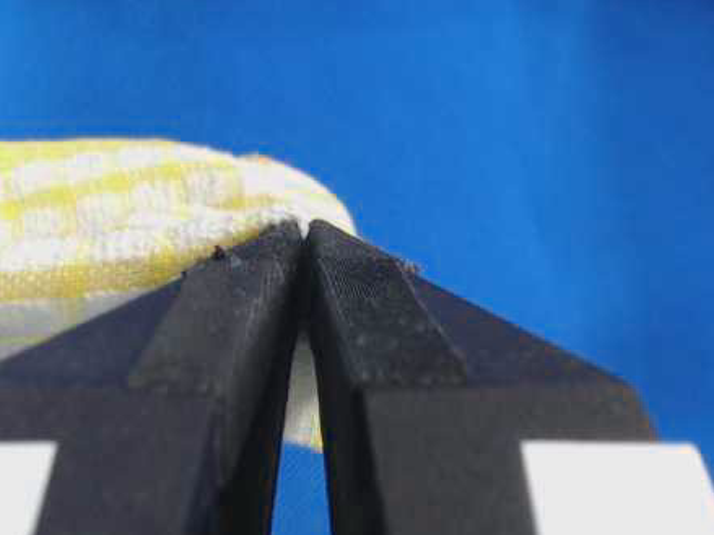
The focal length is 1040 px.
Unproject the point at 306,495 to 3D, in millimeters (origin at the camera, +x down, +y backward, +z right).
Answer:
(52, -240, -12)

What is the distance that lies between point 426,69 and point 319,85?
1.32 inches

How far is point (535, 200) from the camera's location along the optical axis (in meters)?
0.292

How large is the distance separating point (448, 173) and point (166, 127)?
0.079m

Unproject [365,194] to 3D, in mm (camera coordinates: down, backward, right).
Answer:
(-20, -280, 2)

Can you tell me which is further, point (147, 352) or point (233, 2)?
point (233, 2)

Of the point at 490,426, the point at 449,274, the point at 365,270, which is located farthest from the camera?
the point at 449,274

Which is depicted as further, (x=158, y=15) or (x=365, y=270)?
(x=158, y=15)

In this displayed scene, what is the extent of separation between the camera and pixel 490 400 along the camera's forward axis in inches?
3.11

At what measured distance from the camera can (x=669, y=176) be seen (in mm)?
307

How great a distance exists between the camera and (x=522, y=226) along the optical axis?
0.288 meters

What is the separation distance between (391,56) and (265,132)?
1.87 inches

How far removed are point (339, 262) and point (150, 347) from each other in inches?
1.63

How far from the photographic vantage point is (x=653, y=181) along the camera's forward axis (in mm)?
305

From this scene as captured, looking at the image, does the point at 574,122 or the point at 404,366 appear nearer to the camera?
the point at 404,366

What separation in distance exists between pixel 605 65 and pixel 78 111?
159mm

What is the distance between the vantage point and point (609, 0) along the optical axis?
32.9 centimetres

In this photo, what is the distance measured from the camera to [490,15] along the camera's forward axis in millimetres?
315

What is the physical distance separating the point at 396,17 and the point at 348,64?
0.078 ft

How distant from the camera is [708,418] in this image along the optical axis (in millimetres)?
277

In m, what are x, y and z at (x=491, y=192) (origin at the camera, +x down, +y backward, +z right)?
(-0.021, -0.290, 0.037)

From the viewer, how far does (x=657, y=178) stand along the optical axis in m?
0.306

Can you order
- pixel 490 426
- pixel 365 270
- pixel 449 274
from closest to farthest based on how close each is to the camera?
pixel 490 426
pixel 365 270
pixel 449 274
